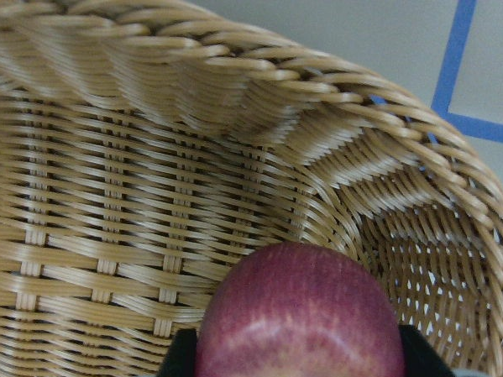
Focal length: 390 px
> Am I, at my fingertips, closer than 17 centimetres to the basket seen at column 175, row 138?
Yes.
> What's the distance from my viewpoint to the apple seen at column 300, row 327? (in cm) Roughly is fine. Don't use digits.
Eleven centimetres.
